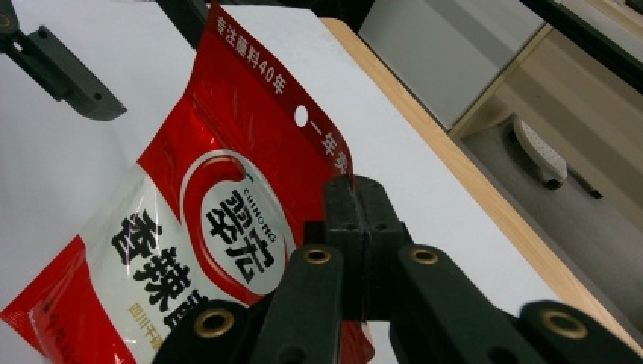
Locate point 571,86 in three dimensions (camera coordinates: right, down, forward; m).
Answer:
(0.879, -0.335, 1.142)

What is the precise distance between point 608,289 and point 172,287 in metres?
1.792

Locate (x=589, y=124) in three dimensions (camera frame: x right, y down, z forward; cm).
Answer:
(93.2, -20.0, 112.9)

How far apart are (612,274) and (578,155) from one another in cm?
65.1

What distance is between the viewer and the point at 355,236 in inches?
3.12

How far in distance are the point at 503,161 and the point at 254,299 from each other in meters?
1.801

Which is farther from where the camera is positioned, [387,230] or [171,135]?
[171,135]

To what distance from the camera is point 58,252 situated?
0.733ft

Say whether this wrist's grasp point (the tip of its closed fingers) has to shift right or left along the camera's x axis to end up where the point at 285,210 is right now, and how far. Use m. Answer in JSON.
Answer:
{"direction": "left", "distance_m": 0.024}

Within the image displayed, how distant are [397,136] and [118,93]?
0.324 m

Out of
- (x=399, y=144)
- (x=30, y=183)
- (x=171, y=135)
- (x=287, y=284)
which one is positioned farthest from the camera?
(x=399, y=144)

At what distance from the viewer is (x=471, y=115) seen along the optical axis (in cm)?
145.3

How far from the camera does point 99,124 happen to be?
0.961 feet

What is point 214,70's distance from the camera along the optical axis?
16.1cm

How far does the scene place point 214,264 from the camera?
162 millimetres

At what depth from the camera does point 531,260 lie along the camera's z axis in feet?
1.359

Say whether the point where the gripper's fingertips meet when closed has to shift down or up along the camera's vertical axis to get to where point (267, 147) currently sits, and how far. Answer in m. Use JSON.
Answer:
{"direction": "up", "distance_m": 0.024}

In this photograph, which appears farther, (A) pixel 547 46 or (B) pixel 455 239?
(A) pixel 547 46

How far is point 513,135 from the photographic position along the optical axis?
73.35 inches

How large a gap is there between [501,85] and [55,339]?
1.519m

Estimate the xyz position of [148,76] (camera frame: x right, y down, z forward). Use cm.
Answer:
(-18.2, -11.3, 34.8)

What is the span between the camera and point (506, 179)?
1579 millimetres

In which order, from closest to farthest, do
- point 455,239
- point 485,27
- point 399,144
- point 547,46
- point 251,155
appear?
1. point 251,155
2. point 455,239
3. point 399,144
4. point 547,46
5. point 485,27

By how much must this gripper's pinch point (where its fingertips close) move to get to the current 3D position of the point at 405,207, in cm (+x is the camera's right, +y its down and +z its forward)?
(8.6, 1.9, 25.3)

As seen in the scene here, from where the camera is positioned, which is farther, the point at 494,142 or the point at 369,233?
the point at 494,142

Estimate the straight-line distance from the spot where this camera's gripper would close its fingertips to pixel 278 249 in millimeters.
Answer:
47

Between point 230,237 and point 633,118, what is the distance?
1.375 meters
